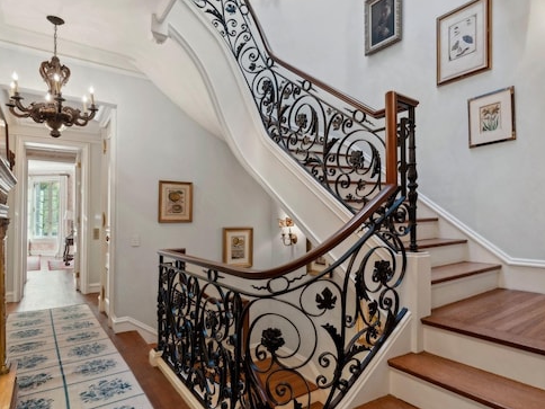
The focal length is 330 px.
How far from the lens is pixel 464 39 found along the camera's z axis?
2.92 metres

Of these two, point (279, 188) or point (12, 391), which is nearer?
point (12, 391)

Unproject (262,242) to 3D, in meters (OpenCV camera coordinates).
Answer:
(-0.13, 0.60, 5.09)

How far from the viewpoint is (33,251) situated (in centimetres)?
1150

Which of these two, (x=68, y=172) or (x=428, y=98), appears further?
(x=68, y=172)

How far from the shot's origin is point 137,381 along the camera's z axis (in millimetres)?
2594

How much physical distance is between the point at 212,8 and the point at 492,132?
9.79 feet

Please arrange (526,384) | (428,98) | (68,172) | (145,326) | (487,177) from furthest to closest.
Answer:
(68,172), (145,326), (428,98), (487,177), (526,384)

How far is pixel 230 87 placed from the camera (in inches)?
131

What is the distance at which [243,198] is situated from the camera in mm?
4898

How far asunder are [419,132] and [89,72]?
3636 millimetres

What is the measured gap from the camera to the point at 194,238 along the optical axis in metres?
4.47

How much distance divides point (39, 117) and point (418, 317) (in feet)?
11.1

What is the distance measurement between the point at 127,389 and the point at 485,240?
121 inches

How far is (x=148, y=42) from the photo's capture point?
3427mm

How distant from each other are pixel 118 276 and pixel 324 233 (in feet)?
8.86

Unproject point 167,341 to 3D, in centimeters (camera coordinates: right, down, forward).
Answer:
(-89, 118, 284)

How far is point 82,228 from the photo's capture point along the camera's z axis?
5.91 metres

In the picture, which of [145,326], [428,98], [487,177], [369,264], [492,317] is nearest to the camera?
[492,317]

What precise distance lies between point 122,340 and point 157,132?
2.42 metres

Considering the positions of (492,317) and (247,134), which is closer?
(492,317)

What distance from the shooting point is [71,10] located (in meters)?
2.95

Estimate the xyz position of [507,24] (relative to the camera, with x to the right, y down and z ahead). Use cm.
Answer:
(194, -148, 262)
